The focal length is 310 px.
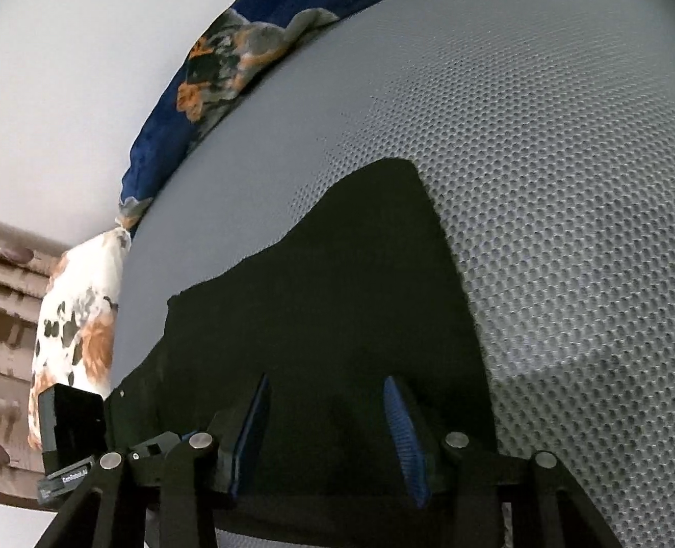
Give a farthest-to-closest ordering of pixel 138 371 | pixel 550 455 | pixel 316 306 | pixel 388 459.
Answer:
pixel 138 371 > pixel 316 306 > pixel 388 459 > pixel 550 455

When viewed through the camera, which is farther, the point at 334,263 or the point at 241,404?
the point at 334,263

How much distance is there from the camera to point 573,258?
0.110 meters

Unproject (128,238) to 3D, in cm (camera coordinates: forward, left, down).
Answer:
(67.6, 53.6, -10.2)

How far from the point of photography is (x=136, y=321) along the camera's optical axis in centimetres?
44.7

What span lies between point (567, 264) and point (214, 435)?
0.493 feet

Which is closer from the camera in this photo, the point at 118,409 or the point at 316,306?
the point at 316,306

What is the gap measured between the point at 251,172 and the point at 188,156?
1.028 ft

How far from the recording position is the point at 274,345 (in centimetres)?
19.1

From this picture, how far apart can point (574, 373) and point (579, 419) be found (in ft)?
0.065

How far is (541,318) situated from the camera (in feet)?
0.371

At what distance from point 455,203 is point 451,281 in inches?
1.75

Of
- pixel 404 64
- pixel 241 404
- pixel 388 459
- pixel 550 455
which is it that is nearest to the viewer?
pixel 550 455

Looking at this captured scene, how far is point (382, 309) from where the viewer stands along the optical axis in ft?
0.509

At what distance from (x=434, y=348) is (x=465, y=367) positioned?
0.017 m

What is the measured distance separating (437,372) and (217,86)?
1.630ft

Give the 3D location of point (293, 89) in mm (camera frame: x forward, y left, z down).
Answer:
(329, 50, -223)

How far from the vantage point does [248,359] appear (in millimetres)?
203

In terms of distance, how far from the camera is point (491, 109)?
15.6 cm

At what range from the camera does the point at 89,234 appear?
0.820 m

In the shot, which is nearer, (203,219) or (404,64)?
(404,64)

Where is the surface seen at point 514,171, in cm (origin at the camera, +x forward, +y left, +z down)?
(14.0, -9.3, -5.5)

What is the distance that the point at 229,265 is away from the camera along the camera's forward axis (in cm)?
28.1
